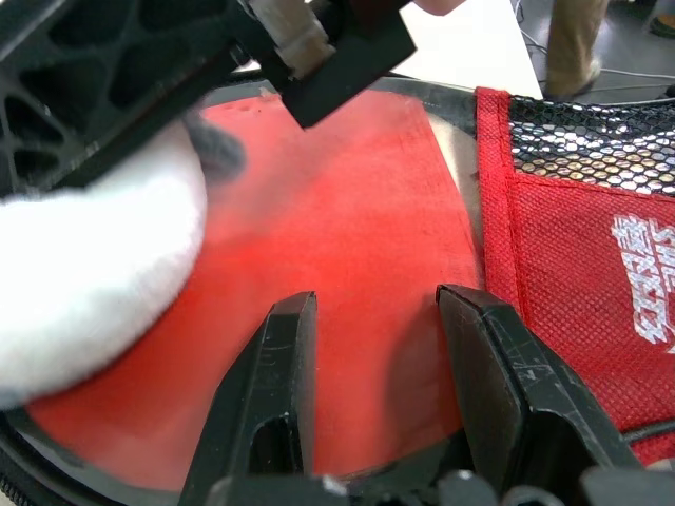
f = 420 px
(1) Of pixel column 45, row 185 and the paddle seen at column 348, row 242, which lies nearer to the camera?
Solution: pixel column 45, row 185
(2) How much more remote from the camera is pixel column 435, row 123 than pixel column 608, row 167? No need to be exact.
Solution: 0.02 metres
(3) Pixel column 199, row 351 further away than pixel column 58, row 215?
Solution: yes
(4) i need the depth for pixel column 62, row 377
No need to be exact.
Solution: 0.08 metres
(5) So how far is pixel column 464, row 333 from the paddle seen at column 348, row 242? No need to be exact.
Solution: 0.05 metres
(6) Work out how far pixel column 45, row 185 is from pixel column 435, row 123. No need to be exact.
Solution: 0.12 metres
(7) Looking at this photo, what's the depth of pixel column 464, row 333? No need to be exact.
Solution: 0.08 metres
